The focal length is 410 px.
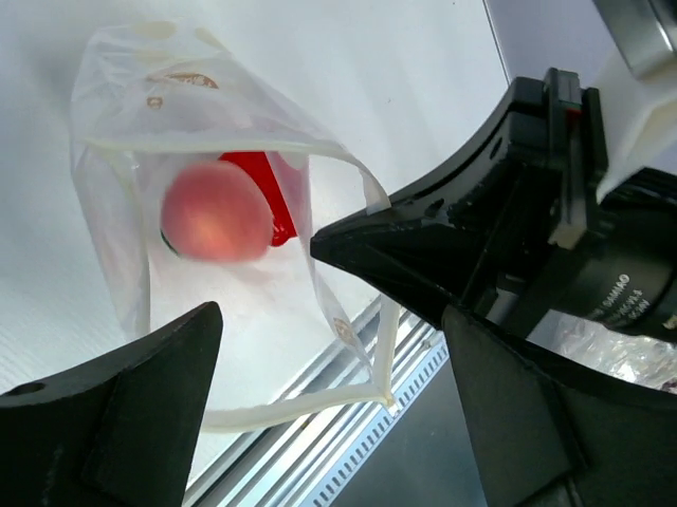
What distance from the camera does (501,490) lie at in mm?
99

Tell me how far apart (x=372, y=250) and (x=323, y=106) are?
0.30m

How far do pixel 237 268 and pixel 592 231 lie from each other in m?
0.34

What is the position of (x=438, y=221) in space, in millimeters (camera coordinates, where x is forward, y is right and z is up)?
(159, 38, 14)

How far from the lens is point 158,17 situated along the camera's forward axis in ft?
1.12

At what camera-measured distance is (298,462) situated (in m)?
0.47

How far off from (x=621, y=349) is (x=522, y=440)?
2.843ft

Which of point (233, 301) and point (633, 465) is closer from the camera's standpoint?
point (633, 465)

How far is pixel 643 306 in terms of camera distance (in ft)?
0.47

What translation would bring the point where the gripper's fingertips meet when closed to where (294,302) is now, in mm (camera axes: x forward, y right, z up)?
(299, -47, -30)

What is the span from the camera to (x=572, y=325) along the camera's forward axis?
780 millimetres

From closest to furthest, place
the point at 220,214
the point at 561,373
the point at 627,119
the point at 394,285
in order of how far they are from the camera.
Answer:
the point at 561,373 → the point at 627,119 → the point at 394,285 → the point at 220,214

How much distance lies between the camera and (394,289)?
0.655 feet

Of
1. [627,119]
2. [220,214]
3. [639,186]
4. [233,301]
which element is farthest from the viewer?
[233,301]

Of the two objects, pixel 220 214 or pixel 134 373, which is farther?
pixel 220 214

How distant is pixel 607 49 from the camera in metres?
0.58

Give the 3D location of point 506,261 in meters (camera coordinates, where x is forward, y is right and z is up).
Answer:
(0.146, 0.059, -0.001)

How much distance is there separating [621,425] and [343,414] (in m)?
0.48

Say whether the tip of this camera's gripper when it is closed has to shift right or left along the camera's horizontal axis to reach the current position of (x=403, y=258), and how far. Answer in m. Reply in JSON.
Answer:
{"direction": "right", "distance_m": 0.031}

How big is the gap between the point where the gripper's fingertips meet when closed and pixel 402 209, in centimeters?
5.8

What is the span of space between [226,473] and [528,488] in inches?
16.16

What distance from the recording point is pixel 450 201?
0.15 metres

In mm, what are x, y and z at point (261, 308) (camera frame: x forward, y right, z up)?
(427, -81, -53)

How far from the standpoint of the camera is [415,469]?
59.6 centimetres

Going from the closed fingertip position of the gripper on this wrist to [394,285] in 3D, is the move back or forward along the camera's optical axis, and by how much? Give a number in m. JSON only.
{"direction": "forward", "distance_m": 0.051}

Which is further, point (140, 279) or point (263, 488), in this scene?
point (263, 488)

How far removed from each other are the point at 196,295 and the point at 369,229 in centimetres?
25.3
